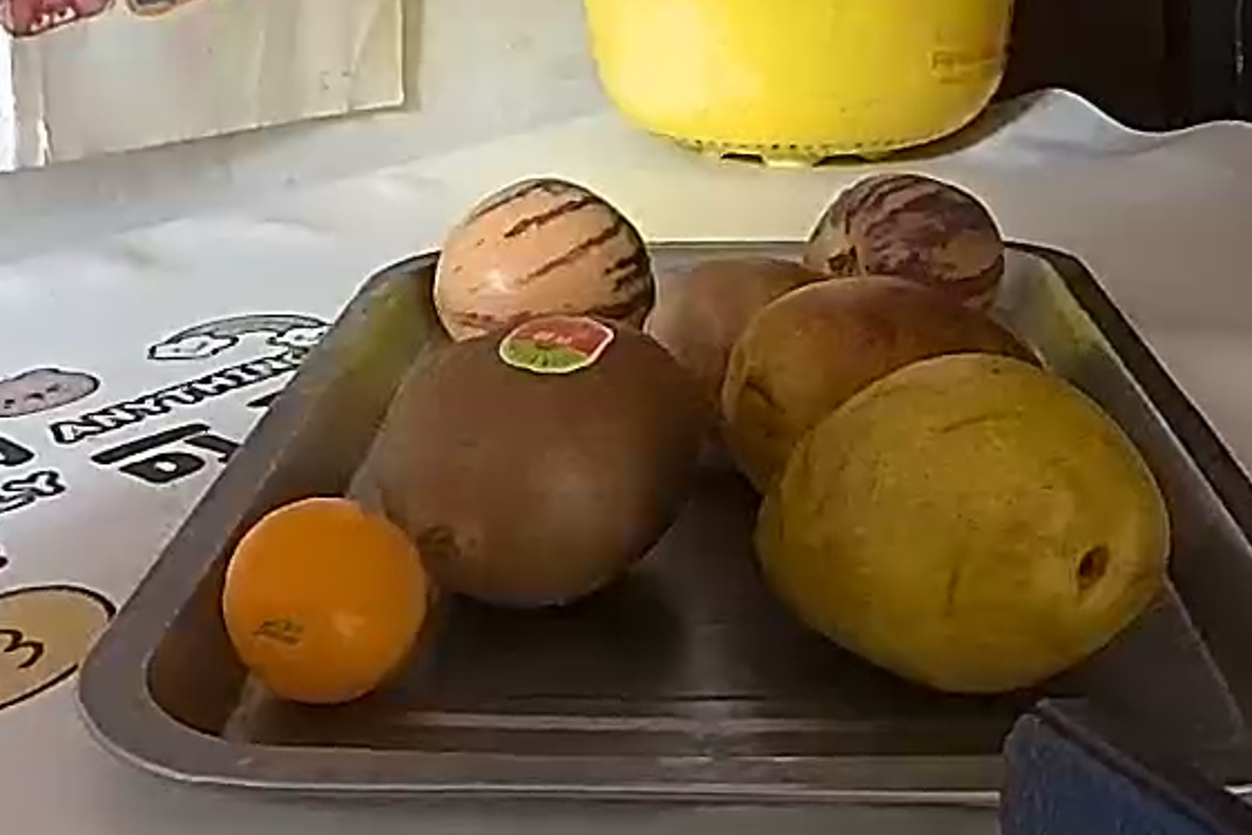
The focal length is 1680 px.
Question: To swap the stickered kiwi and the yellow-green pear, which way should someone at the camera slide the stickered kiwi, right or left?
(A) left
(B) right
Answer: (B) right

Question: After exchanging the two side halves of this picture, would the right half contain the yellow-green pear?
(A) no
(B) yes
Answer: (A) no

